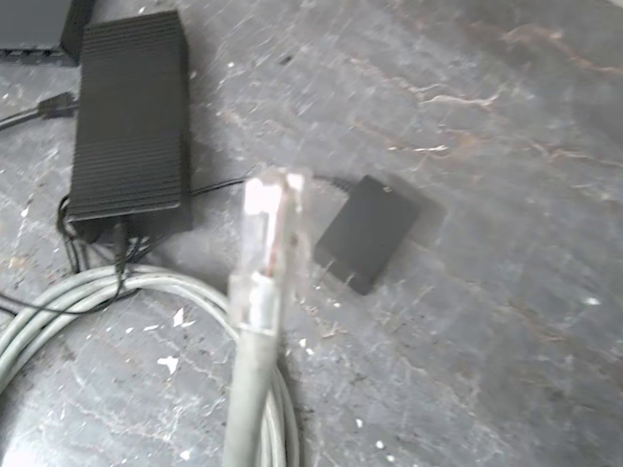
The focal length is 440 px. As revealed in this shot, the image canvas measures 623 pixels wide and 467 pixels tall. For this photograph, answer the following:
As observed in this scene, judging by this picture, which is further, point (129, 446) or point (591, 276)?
point (591, 276)

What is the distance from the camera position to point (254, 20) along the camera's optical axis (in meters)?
0.323

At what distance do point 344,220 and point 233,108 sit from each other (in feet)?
0.374

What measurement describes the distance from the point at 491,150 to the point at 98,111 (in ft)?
0.786

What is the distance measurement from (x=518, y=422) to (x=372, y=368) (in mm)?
74

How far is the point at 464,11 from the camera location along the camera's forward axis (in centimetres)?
32.6

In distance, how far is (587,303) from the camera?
0.849 feet

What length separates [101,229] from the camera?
0.242m

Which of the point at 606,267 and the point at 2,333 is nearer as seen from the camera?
the point at 2,333

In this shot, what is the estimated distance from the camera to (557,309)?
0.844 feet

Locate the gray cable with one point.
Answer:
(249,411)

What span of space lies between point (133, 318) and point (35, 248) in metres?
0.082

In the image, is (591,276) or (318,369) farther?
(591,276)

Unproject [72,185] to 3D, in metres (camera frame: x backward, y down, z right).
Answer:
(-0.239, -0.026, -0.139)

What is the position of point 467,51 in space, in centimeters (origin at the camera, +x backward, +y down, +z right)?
(-31.4, -10.9, 9.7)

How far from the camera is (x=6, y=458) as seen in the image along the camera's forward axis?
217 mm

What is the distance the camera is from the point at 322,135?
29.1 cm

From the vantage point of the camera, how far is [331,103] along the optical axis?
30.0cm
